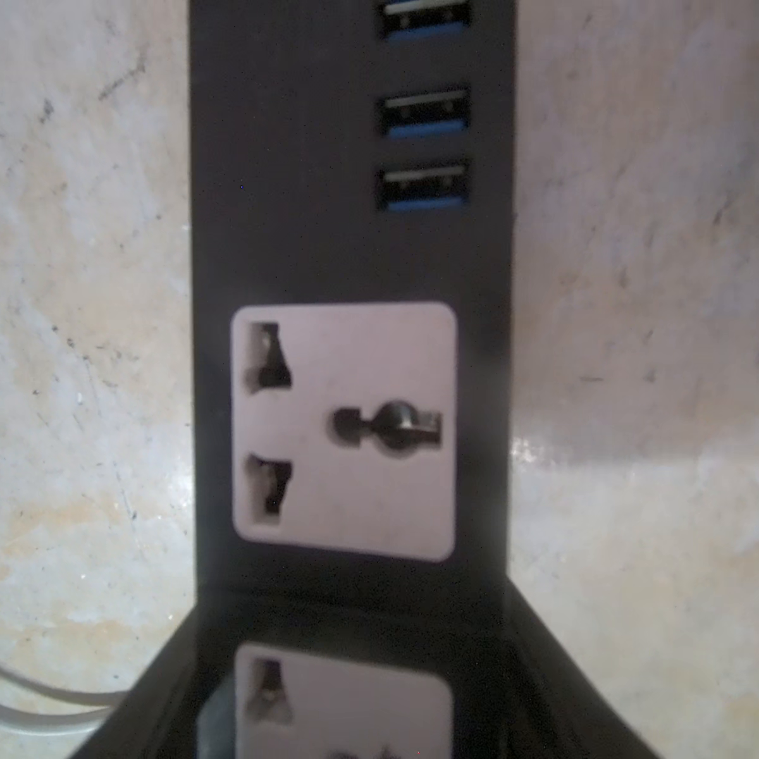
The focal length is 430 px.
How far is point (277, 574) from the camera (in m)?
0.066
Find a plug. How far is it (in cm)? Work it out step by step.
Position in the image: (305, 404)
Edges: (232, 431), (455, 431)
Apparent size = 455 - 232 = 223 px
True size: about 3.4 cm
Distance from the camera = focal length * true size / apparent size = 430 * 3.4 / 223 = 6.6 cm
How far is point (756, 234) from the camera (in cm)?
9.3
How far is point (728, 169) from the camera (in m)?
0.090
